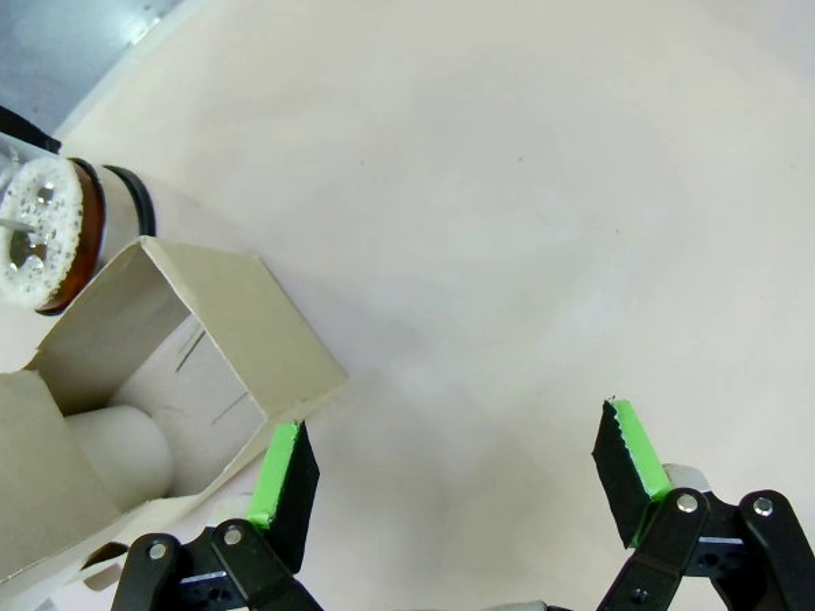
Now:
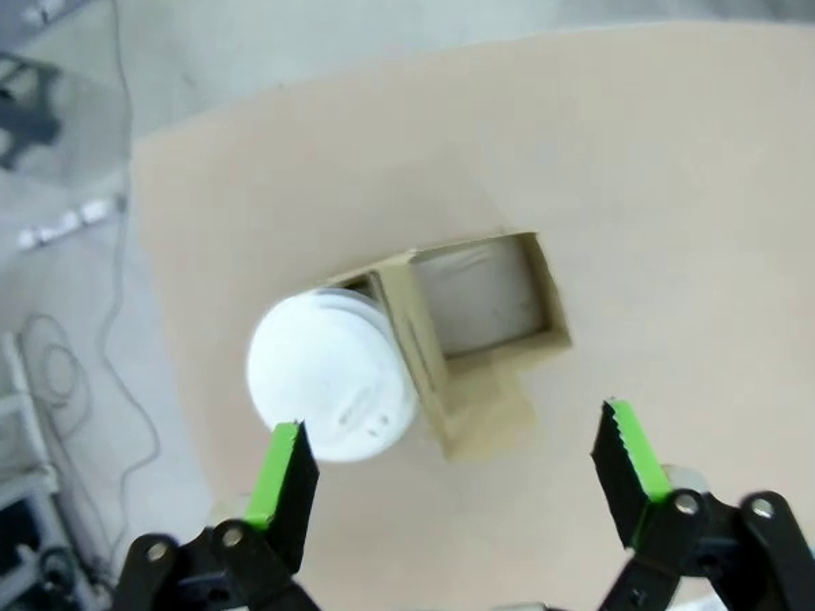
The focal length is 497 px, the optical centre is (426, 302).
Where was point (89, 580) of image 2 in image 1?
out of view
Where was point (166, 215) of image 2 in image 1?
out of view
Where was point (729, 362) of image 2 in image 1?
[711, 293]
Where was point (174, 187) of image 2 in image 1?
out of view
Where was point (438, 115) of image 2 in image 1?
[131, 153]
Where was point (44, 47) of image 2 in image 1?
out of view
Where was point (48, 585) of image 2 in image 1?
out of view
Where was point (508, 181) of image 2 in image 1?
[222, 186]
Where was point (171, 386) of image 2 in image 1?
hidden
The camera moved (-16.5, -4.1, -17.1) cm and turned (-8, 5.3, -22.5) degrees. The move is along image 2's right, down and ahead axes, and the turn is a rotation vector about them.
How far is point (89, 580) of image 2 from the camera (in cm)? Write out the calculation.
Match in image 1: out of view, so can't triangulate
Depth by eye ≈ 138.0 cm
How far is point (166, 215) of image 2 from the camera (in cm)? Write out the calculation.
Match in image 1: out of view, so can't triangulate
Depth by eye ≈ 41.9 cm
